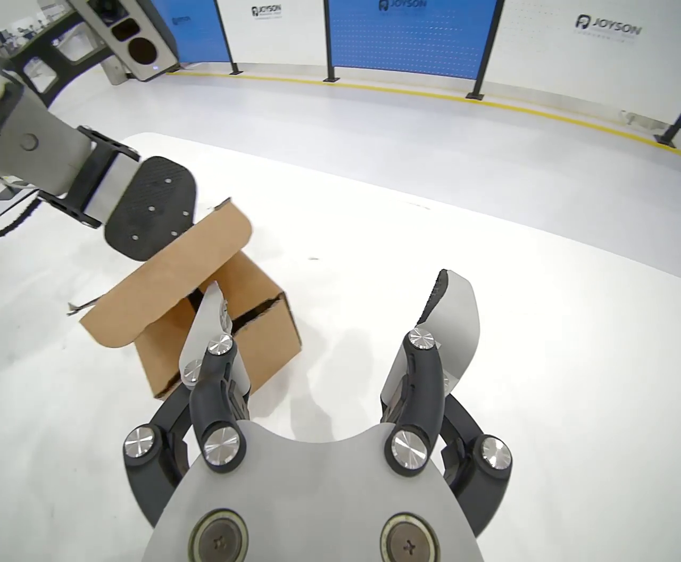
**Question:** Depth reading at the surface at (561, 379)? (in cm) Answer in a sentence.
**Answer:** It's roughly 17.8cm from the lens.

**Question:** Depth estimate for the surface at (268, 33), please. (in cm) Tell me briefly.
**Answer:** Around 258.0cm.

**Question:** Distance from camera to the surface at (557, 358): does it exceed 30cm? Answer yes or no.
**Answer:** no

